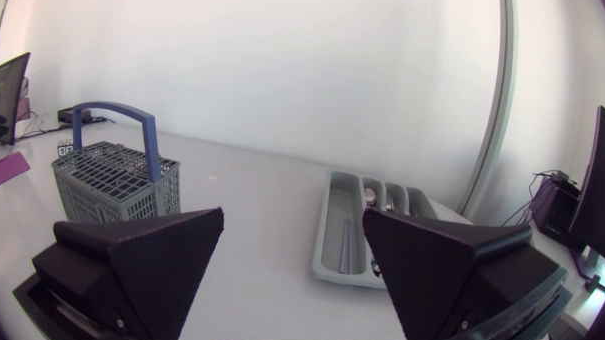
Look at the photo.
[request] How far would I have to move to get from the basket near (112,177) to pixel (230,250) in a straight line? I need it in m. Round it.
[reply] about 0.22 metres
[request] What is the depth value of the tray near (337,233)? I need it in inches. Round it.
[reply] about 17 inches
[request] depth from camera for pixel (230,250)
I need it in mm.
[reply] about 344 millimetres
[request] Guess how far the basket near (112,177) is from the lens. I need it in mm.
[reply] about 236 millimetres
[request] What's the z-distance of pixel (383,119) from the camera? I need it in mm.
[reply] about 751 millimetres
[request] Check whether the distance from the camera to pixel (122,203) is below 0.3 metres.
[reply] yep
